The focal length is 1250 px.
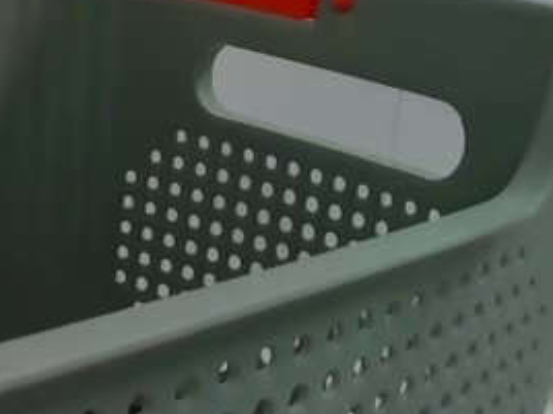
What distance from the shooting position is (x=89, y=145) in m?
0.483

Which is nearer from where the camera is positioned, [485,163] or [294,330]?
[294,330]

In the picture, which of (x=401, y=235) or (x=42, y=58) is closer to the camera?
(x=401, y=235)

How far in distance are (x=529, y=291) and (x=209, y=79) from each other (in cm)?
18.7

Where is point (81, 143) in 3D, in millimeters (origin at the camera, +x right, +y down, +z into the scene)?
(-73, -24, 483)

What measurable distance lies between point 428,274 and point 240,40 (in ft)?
0.668

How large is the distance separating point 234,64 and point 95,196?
0.123m

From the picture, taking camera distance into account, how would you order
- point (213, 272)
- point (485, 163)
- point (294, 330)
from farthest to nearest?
point (213, 272) > point (485, 163) > point (294, 330)

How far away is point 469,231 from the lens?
262mm

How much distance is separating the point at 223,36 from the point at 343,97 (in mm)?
203

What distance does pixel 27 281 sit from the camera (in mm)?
494

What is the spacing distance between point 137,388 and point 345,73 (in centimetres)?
24.0

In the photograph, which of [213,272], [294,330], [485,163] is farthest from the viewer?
[213,272]

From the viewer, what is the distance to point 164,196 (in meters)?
0.477

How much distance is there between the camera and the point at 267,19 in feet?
1.449

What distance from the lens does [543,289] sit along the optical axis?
0.326m

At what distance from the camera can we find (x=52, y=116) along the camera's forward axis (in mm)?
481

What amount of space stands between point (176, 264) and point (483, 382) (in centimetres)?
19.1

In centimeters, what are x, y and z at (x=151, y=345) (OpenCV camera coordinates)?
(-1.9, 2.1, 19.1)

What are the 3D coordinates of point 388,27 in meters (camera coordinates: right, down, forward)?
(0.037, -0.059, 0.413)

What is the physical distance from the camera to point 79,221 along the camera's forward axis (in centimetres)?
49.0

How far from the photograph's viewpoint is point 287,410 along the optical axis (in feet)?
0.776
